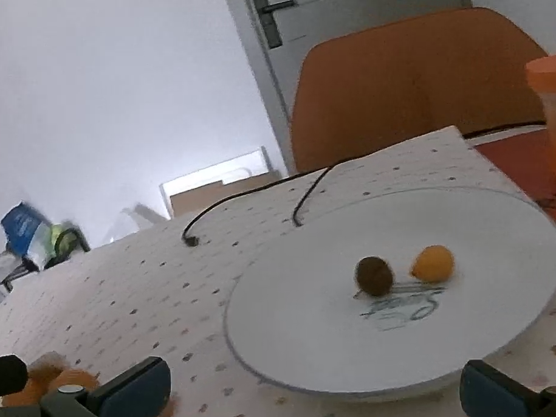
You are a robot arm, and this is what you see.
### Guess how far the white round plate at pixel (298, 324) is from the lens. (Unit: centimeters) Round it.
28cm.

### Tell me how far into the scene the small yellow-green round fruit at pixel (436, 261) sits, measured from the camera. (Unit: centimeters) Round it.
28cm.

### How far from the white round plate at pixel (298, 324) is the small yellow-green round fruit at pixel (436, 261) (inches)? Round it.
4in.

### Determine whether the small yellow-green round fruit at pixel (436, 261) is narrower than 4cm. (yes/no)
Yes.

